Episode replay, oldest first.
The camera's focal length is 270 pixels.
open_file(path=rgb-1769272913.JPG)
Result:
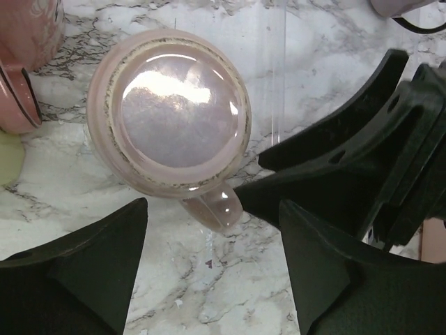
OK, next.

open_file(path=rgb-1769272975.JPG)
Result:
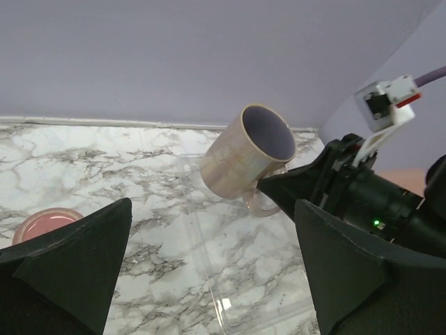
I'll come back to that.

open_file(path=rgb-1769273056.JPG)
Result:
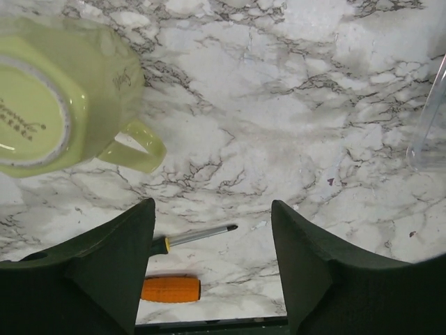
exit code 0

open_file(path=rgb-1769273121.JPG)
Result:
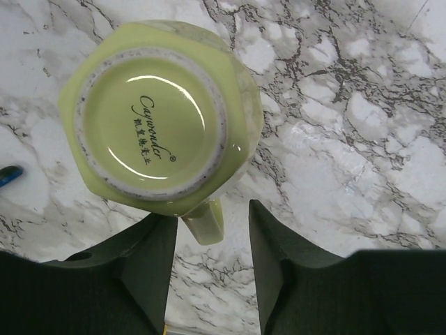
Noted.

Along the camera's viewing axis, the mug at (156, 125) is 8.1cm out.
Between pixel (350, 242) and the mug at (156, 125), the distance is 19.8cm.
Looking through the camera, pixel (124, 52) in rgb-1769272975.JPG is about 49.4cm away.
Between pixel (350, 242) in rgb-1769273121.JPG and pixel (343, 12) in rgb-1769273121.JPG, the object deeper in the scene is pixel (350, 242) in rgb-1769273121.JPG.
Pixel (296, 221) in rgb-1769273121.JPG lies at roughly 21.5cm from the camera.
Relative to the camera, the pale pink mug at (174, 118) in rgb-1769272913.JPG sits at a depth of 13.1cm.
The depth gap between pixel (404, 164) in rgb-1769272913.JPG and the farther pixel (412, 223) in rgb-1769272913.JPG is 2.2cm.
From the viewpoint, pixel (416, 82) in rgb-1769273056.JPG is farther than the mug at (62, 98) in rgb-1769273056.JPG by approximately 14.2cm.
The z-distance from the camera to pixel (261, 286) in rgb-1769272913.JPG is 30.5cm.
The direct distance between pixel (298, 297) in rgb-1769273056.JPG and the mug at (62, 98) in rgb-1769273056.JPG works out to 12.2cm.
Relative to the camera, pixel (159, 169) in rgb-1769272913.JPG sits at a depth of 12.8cm.
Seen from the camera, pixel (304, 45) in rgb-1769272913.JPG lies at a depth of 31.0cm.
